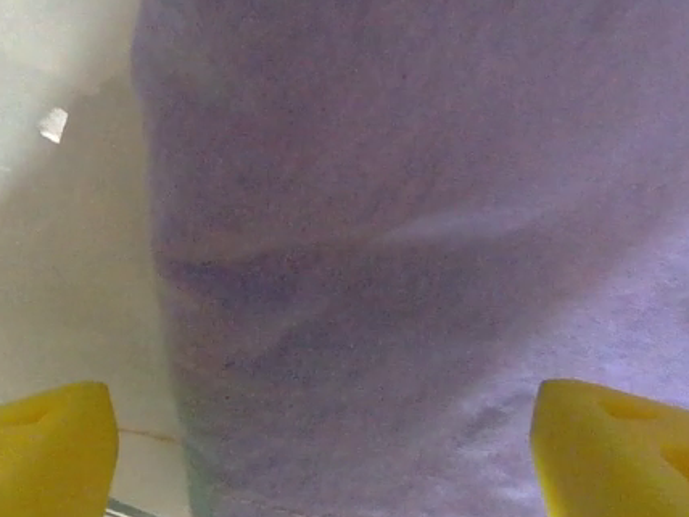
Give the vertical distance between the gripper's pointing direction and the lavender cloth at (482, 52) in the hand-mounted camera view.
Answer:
up by 4.8 cm
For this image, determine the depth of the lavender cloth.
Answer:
9.4 cm
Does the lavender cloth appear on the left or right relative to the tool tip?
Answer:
right
